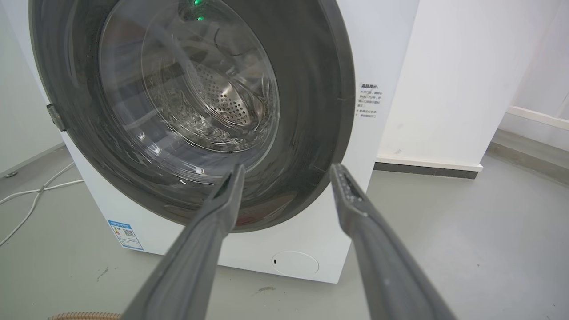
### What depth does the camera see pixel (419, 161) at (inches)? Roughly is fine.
roughly 38 inches

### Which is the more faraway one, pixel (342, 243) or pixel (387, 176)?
pixel (387, 176)

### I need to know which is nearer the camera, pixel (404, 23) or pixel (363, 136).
pixel (404, 23)

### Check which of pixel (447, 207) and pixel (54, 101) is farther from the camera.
pixel (447, 207)

